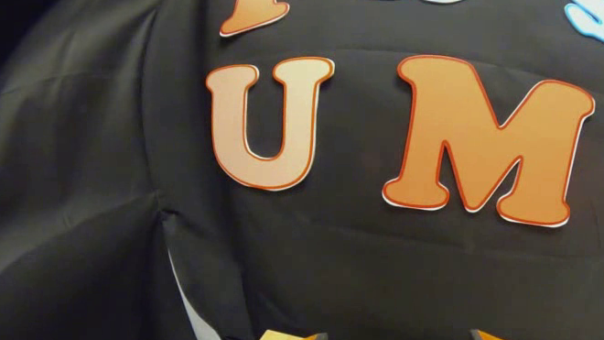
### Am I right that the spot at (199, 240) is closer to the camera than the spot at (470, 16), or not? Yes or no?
No.

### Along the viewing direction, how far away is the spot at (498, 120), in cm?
The spot at (498, 120) sits about 39.6 centimeters away.

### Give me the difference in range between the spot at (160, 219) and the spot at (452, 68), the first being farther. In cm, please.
The spot at (160, 219) is farther by 35.0 centimeters.

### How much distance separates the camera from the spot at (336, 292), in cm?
Somewhere near 59.7 centimeters.

